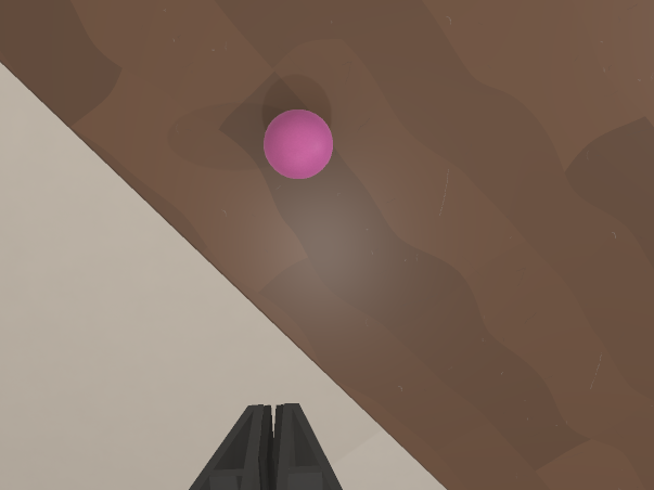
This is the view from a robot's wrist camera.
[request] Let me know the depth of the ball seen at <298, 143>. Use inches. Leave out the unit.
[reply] 15.6
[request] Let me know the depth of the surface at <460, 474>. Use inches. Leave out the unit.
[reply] 21.4
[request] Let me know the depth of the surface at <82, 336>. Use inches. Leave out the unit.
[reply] 60.1
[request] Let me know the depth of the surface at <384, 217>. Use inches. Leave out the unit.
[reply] 18.0
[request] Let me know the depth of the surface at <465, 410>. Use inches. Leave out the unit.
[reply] 20.4
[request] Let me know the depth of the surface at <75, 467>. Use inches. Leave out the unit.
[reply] 65.5
